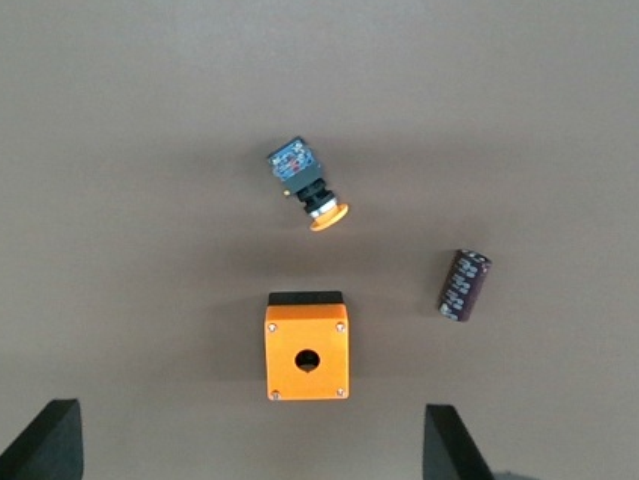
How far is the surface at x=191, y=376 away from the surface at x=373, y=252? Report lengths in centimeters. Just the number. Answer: 22.2
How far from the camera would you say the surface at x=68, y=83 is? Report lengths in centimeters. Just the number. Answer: 49.8
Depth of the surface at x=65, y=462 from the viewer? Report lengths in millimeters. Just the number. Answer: 143
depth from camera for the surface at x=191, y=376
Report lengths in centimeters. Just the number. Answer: 59.2
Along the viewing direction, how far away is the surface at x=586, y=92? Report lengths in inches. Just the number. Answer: 20.4
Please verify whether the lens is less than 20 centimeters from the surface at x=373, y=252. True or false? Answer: false
